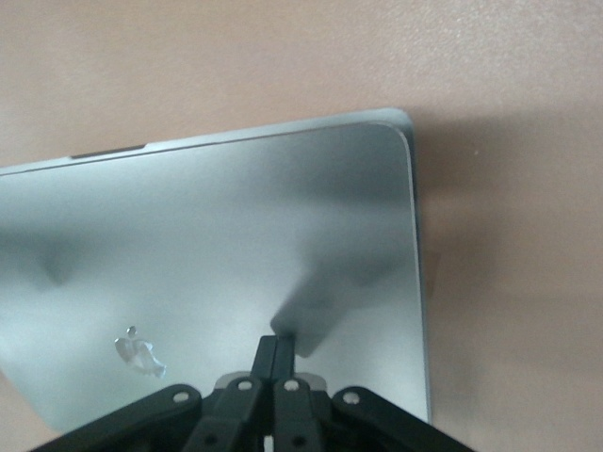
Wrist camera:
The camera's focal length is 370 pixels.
Operator: how far away is the point at (73, 221) from the camera in this shot
Measure in inches. Digits only.
Robot: 8.2
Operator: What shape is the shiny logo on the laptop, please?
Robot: An apple with a bite missing.
Operator: Which one is closer to the lens, the point at (450, 24) or the point at (412, 286), in this image?
Robot: point at (450, 24)
Operator: Would you say the point at (366, 67) or the lid at (207, 234) is farther from the camera?
Robot: lid at (207, 234)
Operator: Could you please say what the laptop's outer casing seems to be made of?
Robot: It seems to be made of smooth, silvery-grey metal.
Operator: Need depth of the point at (113, 51) from the camera. Measure in inches. Digits only.
Robot: 6.8
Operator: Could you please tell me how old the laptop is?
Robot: Sorry, the photo can't show that.
